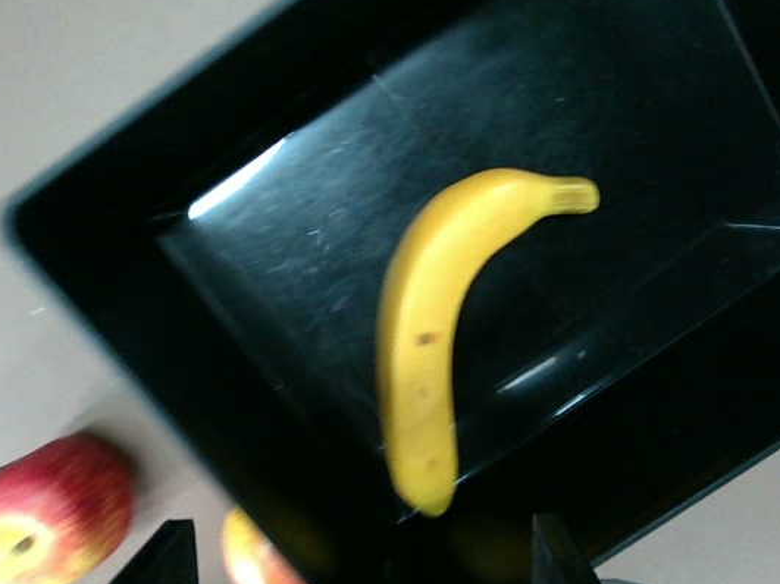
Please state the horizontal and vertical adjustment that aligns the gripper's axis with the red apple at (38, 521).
6.1 inches to the left; 1.5 inches down.

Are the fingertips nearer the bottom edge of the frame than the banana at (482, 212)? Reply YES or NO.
YES.

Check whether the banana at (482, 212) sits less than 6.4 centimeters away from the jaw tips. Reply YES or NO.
NO.

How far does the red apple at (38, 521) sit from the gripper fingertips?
Roughly 7.1 inches.

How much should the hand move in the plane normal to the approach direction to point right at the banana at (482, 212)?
1.8 inches to the right; 4.0 inches up.

